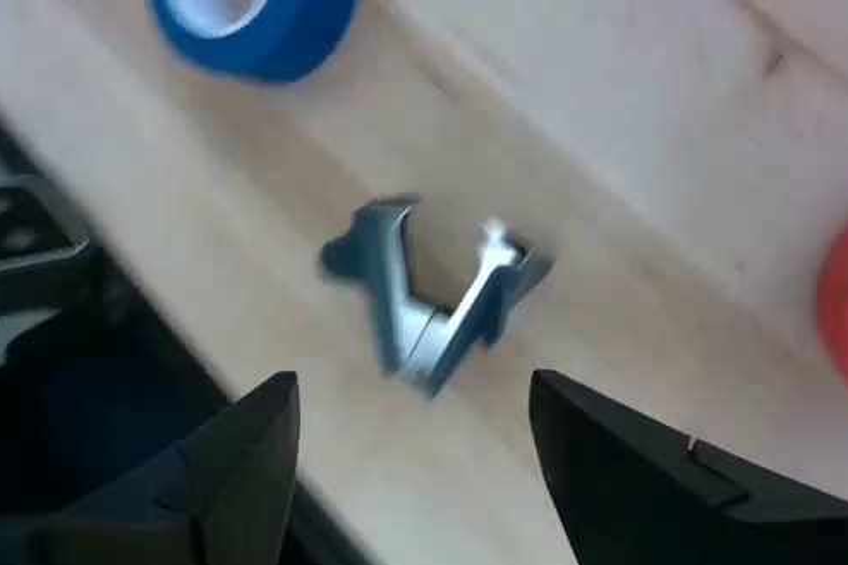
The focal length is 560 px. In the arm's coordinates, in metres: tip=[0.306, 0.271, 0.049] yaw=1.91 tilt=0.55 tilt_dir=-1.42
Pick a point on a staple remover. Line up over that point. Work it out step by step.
Staple remover: pixel (433, 309)
Where the gripper would land: (500, 342)
Error right in the image ~ -0.016 m
Error up in the image ~ 0.008 m
Image right, in the arm's axes = (cos(yaw), sin(yaw)) = (cos(1.91), sin(1.91)) = (-0.333, 0.943)
Image up, in the arm's axes = (-sin(yaw), cos(yaw)) = (-0.943, -0.333)
Move = error right * image right + error up * image up = -0.016 * (-0.333, 0.943) + 0.008 * (-0.943, -0.333) = (-0.002, -0.018) m
Goal = tip + move = (0.306, 0.271) + (-0.002, -0.018) = (0.304, 0.253) m
Length of the move = sqrt((-0.002)**2 + (-0.018)**2) = 0.018 m
Lined up to begin with (within 0.02 m)? 0.018 < 0.02, so yes
